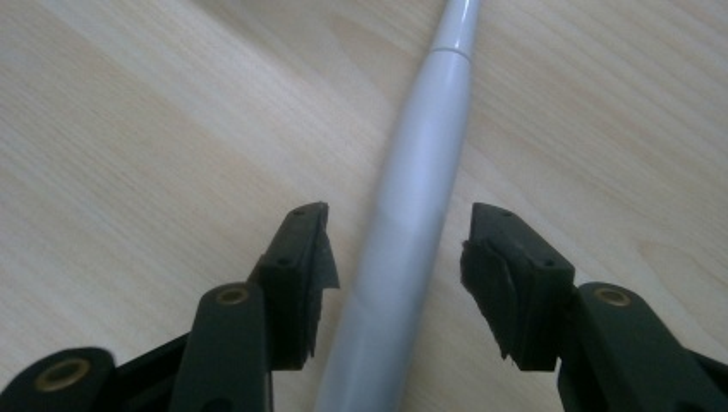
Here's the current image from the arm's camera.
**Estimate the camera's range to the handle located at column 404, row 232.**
Approx. 12.8 cm

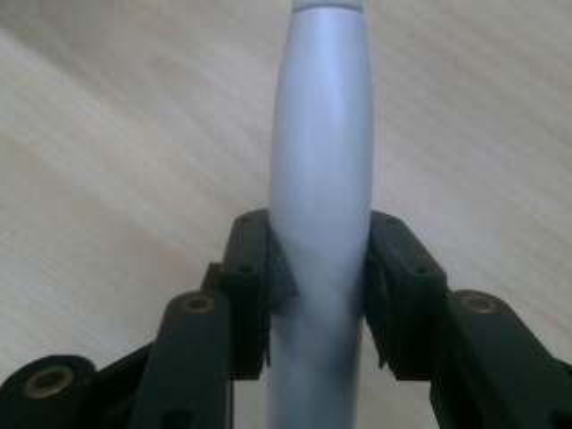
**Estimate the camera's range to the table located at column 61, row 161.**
Approx. 17.1 cm

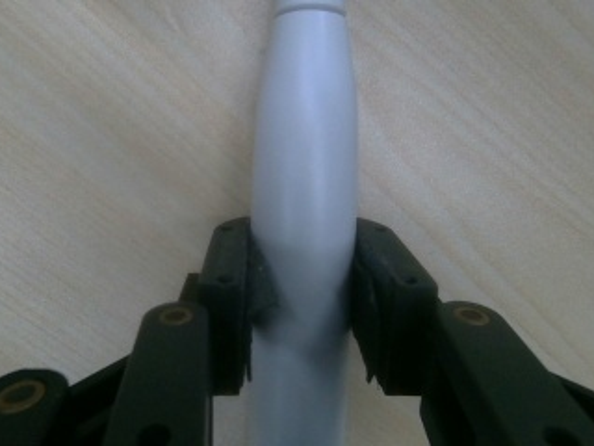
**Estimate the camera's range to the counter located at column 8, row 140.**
Approx. 10.2 cm

